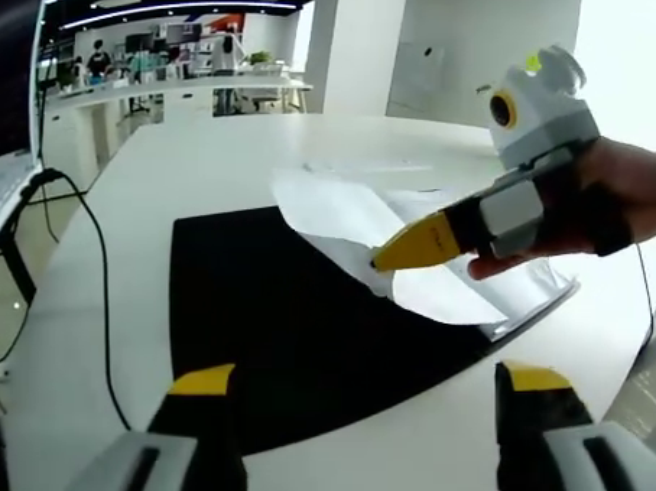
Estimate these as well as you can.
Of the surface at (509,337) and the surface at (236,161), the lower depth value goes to the surface at (509,337).
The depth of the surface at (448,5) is 2433 mm.
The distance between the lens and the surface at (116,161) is 580 mm.
